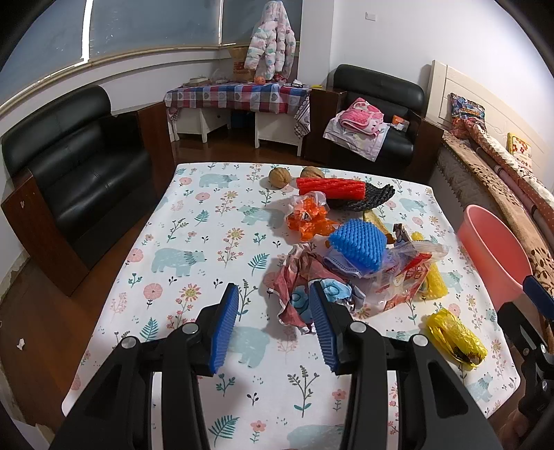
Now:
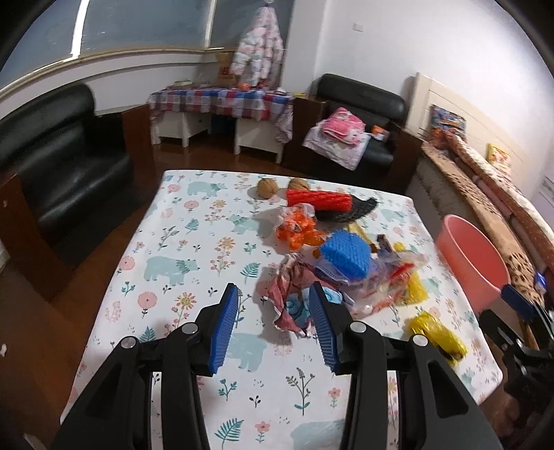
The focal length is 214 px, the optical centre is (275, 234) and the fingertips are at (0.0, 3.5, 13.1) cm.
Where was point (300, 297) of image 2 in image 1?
[307, 290]
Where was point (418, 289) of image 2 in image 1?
[437, 283]
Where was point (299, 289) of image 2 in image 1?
[306, 281]
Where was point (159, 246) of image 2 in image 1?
[168, 238]
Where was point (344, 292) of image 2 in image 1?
[355, 285]
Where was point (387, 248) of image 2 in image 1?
[405, 238]
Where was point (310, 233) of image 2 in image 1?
[321, 222]
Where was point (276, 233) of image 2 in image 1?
[286, 223]
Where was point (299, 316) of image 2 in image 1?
[305, 310]
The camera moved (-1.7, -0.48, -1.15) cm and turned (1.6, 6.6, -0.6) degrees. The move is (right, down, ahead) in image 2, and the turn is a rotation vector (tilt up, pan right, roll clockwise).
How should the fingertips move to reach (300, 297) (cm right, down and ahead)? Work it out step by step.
Match in image 1: (307, 290)
Lens distortion: small
Corrected for the turn = (307, 290) rotated by (-1.6, -6.6, 0.6) degrees = (282, 296)
Shift in x = 282 - 300 = -18 px
Pixels from centre = 282 - 275 = 7 px
Depth = (focal length * move right - pixels from centre * move ahead) / shift = (214 * (-1.7) - 7 * (-1.15)) / (-18) = (-363.8 - (-8.05)) / (-18) = -355.75 / (-18) = 19.8 cm
Right of the camera ~ 2.4 cm
Down from the camera ~ 6.0 cm
Offset = (right, down, depth) - fingertips = (2.4, 6.0, 19.8) - (0.0, 3.5, 13.1) = (2.4, 2.5, 6.7) cm
Between the fingers? no
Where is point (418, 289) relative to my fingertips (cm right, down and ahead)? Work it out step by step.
Match in image 1: (437, 283)
Lens distortion: too large to triangulate
Depth by eye ~ 21.4 cm
Right of the camera ~ 17.6 cm
Down from the camera ~ 6.7 cm
Offset = (right, down, depth) - fingertips = (17.6, 6.7, 21.4) - (0.0, 3.5, 13.1) = (17.6, 3.2, 8.3) cm
Between the fingers? no
